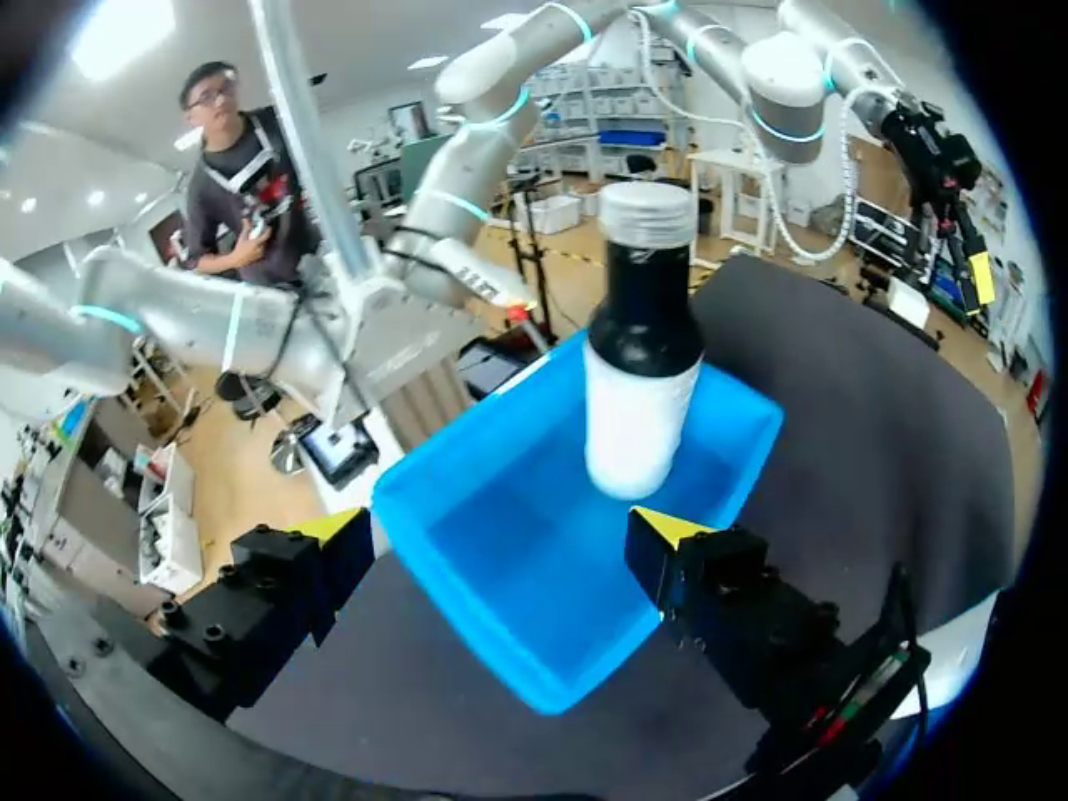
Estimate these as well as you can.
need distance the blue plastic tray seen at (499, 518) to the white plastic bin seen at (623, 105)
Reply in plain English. Straight-line distance, the blue plastic tray seen at (499, 518) to the white plastic bin seen at (623, 105): 457.3 cm.
